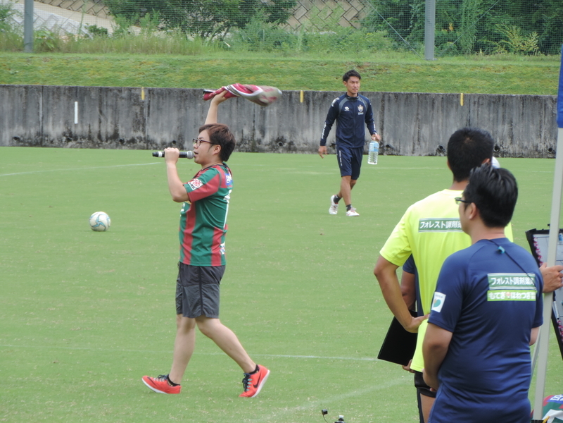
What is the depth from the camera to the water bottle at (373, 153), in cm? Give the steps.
Opposite edges: (374, 140), (372, 164)
Actual size parallel to the image plane ≈ 28.3 cm
Size in pixels = √((374 − 372)² + (164 − 140)²) = 24 px
Focal length ≈ 5640 px
Depth = focal length × actual size ÷ size in pixels = 5640 × 28.3 ÷ 24 = 6650.5 cm
